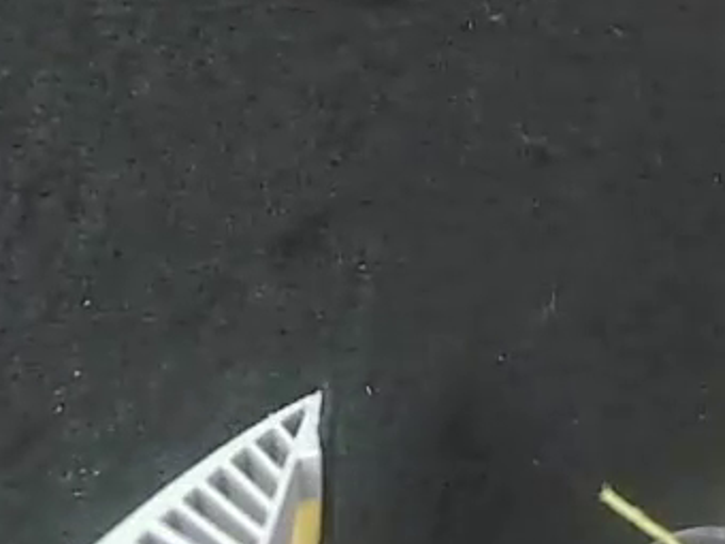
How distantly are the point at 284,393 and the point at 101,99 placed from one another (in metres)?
0.070

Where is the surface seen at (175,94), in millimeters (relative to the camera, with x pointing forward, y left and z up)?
(201, 38, 36)

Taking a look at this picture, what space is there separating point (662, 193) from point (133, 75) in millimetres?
112

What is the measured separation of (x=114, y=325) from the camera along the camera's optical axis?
0.184 meters

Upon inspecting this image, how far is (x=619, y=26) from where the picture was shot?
21.5cm

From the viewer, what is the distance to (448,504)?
0.580ft

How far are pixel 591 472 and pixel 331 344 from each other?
0.181 feet

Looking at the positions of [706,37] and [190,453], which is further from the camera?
[706,37]

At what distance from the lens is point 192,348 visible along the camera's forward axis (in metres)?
0.184

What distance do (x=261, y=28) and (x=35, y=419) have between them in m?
0.091

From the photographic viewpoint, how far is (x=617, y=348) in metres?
0.189

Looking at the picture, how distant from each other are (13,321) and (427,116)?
3.54 inches

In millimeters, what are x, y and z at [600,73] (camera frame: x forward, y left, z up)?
(210, -52, 44)

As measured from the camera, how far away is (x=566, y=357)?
18.8 cm

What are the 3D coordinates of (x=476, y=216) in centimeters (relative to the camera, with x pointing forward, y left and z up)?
(19.7, -2.3, 1.1)

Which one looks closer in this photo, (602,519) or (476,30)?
(602,519)

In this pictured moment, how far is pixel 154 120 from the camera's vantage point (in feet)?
0.652

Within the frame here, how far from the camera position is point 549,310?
0.191 m

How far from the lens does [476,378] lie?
0.185 meters
